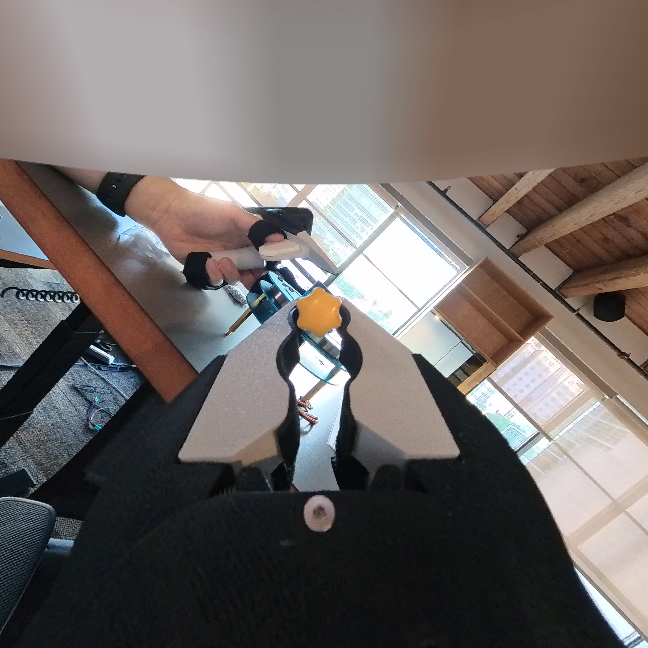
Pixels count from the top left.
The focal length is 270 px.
Can you tell if the orange star-shaped knob at (318,315) is closer to the camera than the point at (454,351)?
(A) Yes (B) No
Answer: A
Which one is more in the foreground, the point at (376,291) or the point at (496,326)?
(A) the point at (496,326) (B) the point at (376,291)
Answer: A
Find which of the point at (275,612) and the point at (405,248) lies farther from the camera.
(A) the point at (405,248) (B) the point at (275,612)
Answer: A
How far away does the point at (576,304) sit from the point where this was shot?
(A) 10.2 ft (B) 48.0 ft (C) 22.2 ft
Answer: A
What is the true 3D distance from the orange star-shaped knob at (318,315) to the point at (454,351)?
(A) 10.9 ft (B) 17.8 ft
Answer: A
What depth does the camera see the point at (521,247) at?
(A) 19.3 ft (B) 36.5 ft (C) 10.2 ft (D) 69.1 ft
Answer: C
Measure the point at (496,326) to the point at (405,248), straight line.
(A) 10.8 ft (B) 50.7 ft (C) 23.4 ft (D) 5.0 ft
Answer: D
Measure the straight-line distance from the point at (521,247) to the point at (275,612).
(A) 60.9 ft (B) 27.9 ft (C) 12.8 ft
Answer: C
